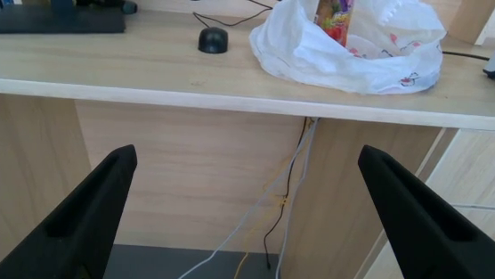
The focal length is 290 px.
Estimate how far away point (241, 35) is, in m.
0.57
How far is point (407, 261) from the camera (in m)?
0.10
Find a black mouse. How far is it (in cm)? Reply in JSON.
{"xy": [214, 36], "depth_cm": 48.0}
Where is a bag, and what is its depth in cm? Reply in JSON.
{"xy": [387, 62], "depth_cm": 33.2}
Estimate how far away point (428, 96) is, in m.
0.39
